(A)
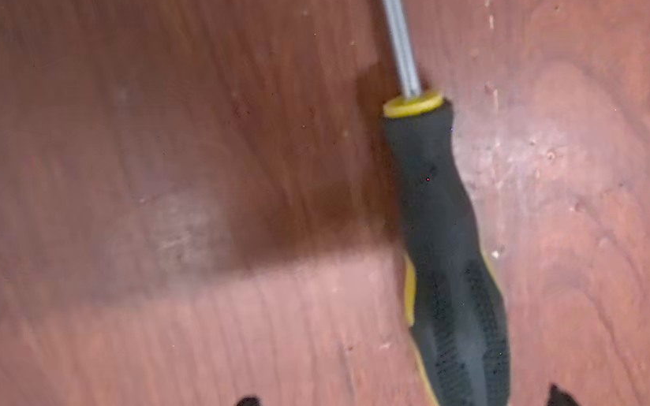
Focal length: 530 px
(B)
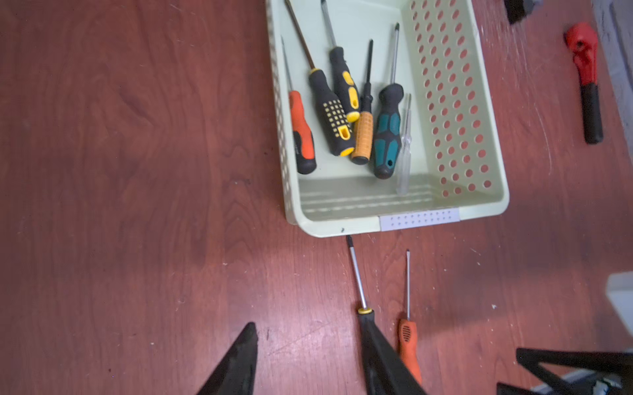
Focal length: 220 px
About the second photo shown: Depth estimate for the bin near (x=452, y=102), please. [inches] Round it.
10
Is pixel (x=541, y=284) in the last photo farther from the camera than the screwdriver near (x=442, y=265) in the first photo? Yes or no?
Yes.
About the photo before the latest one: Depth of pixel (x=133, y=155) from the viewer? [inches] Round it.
5
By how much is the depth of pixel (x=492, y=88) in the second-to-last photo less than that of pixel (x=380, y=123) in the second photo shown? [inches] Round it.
5
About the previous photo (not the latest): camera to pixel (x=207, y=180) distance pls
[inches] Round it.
5
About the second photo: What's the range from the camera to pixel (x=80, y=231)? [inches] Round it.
7
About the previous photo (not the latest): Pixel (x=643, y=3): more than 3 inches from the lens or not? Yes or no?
Yes.
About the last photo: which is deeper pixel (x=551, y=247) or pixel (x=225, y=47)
pixel (x=551, y=247)
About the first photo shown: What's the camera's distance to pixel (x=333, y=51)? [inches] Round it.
5
